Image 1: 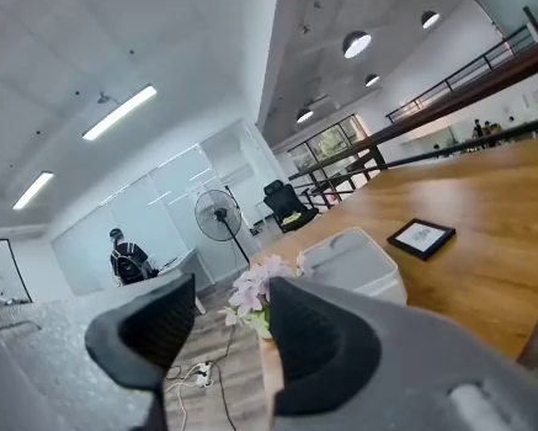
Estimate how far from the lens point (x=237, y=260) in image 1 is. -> 318 cm
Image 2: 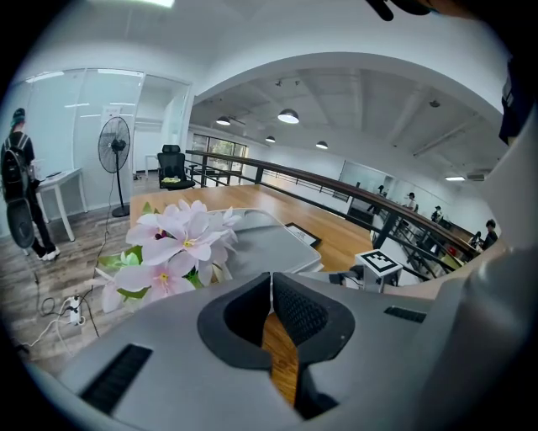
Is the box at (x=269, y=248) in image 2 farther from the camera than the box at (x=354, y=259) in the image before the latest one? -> No
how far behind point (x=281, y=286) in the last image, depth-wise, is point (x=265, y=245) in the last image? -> 18 cm
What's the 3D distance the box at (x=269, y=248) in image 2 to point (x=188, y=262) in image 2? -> 18 cm
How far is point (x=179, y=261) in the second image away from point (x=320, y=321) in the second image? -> 11 cm
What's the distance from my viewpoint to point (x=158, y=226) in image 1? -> 299 cm
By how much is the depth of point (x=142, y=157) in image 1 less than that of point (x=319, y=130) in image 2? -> 182 cm
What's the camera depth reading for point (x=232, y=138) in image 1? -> 335 cm
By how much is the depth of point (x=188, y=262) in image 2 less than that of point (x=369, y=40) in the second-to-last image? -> 195 cm
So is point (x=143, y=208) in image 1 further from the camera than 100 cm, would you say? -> Yes
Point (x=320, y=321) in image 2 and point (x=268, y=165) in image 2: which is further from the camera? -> Point (x=268, y=165) in image 2
